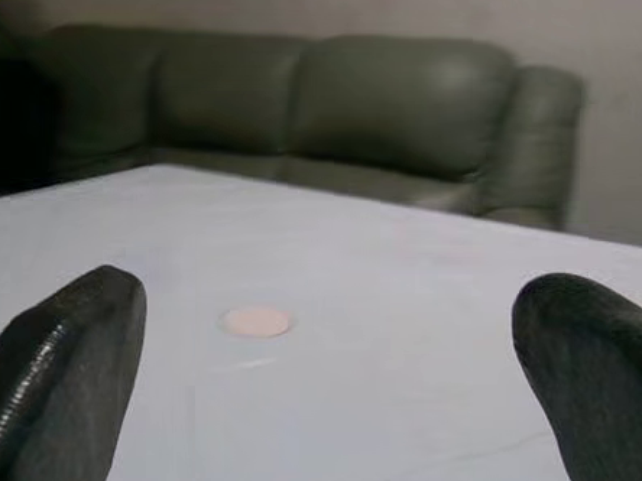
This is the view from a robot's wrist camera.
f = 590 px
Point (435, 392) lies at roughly 0.32 m from the camera.
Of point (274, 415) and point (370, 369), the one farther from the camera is point (370, 369).
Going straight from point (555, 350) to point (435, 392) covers 0.24 m.
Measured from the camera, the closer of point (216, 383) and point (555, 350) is point (555, 350).
